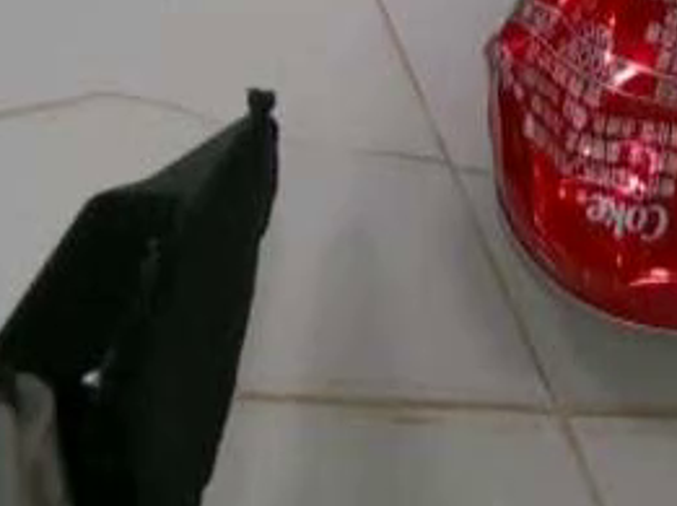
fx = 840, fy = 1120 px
A string stretched from the spot at [276, 294] to the spot at [369, 486] would measure 29 millimetres.
The distance between the lens and the spot at [444, 419] is 115 millimetres.
Between the spot at [577, 76] and the spot at [167, 55], the more distant from the lens is the spot at [167, 55].
The z-distance from the camera to the spot at [315, 483] is 116 millimetres.
The actual distance between the spot at [167, 55] and the spot at [577, 76] is close to 82 millimetres.
The direct distance between the spot at [315, 483] and the spot at [434, 276] works out to 28 millimetres.
The spot at [434, 276] lies at roughly 124 millimetres from the camera.
